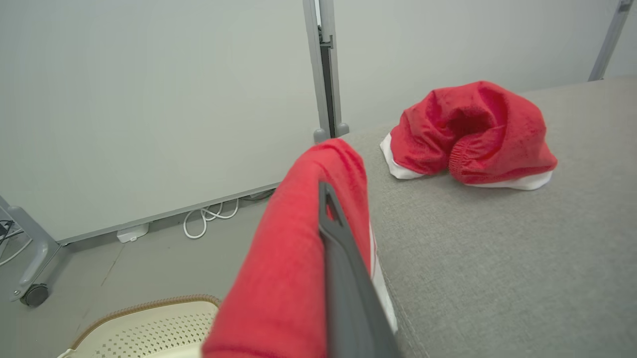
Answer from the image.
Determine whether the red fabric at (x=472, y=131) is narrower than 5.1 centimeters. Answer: no
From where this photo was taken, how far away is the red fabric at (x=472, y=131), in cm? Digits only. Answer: 25.9
